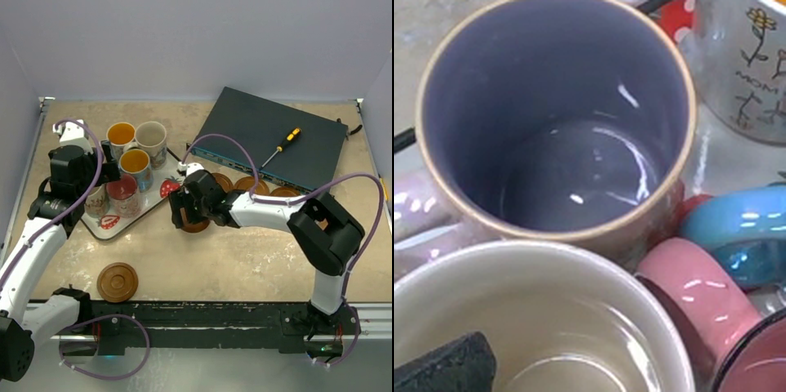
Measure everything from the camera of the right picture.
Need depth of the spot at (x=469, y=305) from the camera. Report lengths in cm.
It's about 23.7 centimetres away.

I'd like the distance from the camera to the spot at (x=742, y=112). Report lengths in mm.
That's 339 millimetres.

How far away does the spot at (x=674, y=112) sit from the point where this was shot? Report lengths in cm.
Close to 26.7 centimetres.

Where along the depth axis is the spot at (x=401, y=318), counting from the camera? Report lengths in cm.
21.9 centimetres, roughly.

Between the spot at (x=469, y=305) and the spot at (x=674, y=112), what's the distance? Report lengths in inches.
I get 3.7 inches.

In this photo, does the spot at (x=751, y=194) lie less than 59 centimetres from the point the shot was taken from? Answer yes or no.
Yes

